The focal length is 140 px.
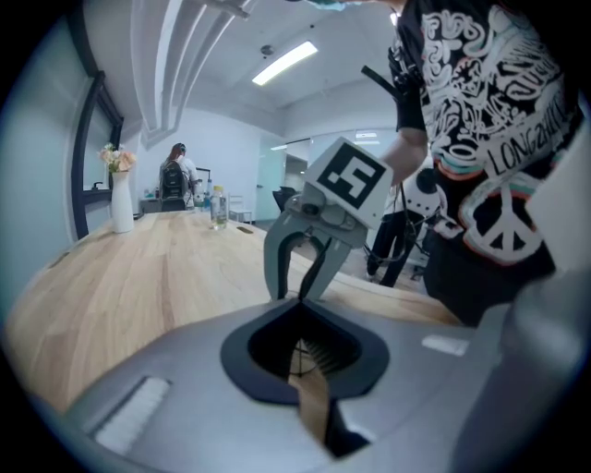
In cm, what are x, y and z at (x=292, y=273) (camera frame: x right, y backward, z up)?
(-1.0, -28.2, -8.7)

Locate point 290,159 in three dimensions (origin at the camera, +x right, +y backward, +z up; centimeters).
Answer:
(-20.6, -412.2, 232.7)

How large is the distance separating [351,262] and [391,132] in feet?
8.978

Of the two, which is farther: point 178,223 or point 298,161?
point 298,161

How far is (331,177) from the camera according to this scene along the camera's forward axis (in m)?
0.131

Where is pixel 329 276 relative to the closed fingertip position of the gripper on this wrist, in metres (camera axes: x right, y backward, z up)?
(0.029, -0.041, 0.003)

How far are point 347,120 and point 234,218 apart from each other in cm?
365.2

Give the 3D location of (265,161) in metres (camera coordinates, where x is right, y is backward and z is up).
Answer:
(-0.910, -3.724, 2.068)

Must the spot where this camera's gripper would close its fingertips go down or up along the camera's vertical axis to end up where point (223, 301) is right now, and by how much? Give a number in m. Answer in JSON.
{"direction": "down", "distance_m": 0.050}

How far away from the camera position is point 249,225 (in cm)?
63.4

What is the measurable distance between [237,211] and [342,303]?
3.530m

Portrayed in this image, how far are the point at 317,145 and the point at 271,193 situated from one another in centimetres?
188.6

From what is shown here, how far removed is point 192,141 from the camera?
7.603ft

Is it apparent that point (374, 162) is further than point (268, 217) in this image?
No

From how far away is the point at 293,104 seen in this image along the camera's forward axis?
11.334 feet

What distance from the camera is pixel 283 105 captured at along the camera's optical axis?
3.405 m

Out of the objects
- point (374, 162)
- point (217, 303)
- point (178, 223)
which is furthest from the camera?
point (178, 223)

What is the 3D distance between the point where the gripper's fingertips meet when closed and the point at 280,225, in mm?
87

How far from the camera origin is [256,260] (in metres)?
0.322

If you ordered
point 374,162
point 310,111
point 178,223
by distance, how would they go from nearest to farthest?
point 374,162 < point 178,223 < point 310,111

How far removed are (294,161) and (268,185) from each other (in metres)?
1.130

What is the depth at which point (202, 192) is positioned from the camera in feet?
2.851

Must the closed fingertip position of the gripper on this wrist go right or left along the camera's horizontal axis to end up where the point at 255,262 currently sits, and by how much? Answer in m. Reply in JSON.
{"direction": "left", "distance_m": 0.104}

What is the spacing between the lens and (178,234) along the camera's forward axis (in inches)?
16.51

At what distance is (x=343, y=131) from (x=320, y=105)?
1131 millimetres

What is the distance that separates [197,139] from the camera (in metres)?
2.368

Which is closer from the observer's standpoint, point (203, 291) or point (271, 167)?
point (203, 291)
